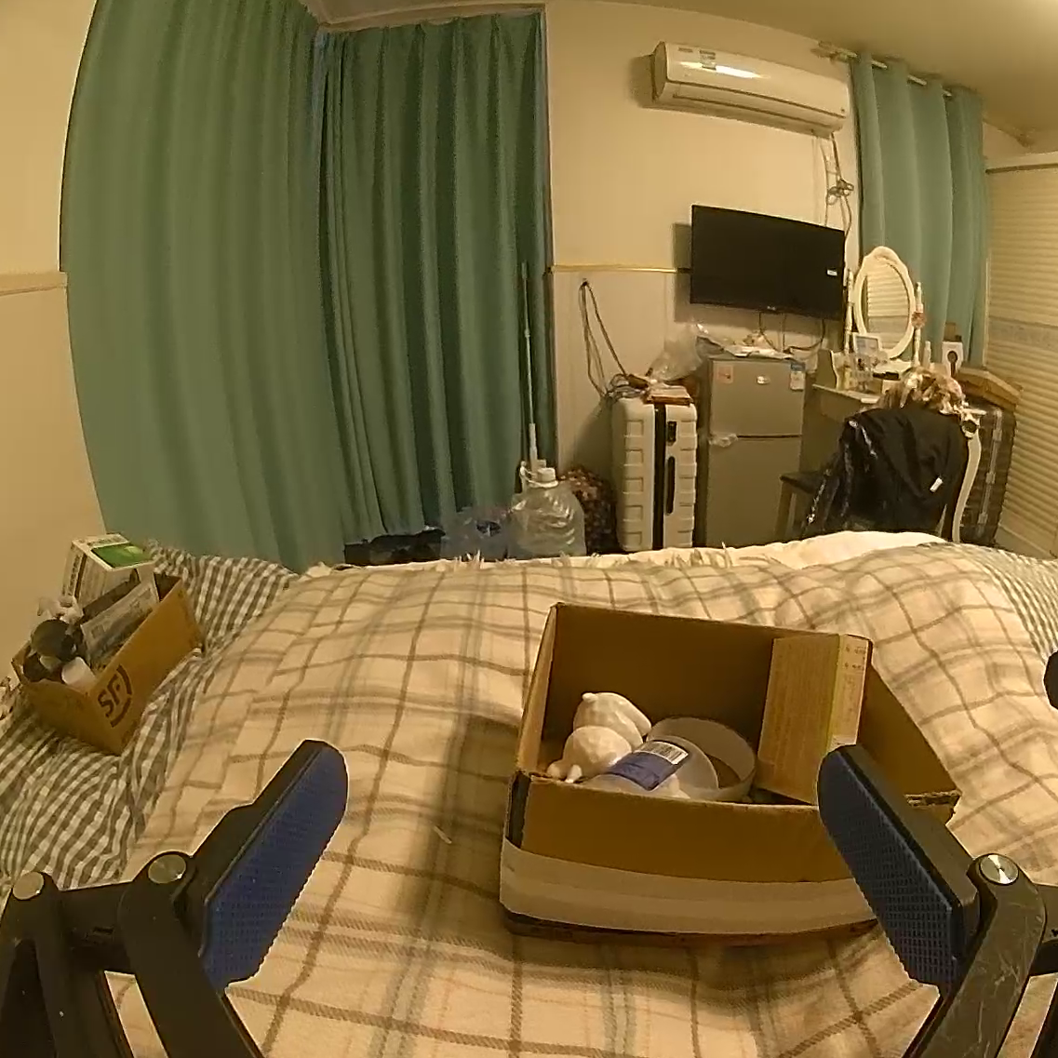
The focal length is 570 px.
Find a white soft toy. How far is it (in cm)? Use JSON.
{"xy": [605, 709], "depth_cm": 37.5}
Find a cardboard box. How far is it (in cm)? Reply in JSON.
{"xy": [595, 860], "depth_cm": 22.3}
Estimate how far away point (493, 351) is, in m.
2.234
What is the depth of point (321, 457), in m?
2.019
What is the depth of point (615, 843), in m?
0.219
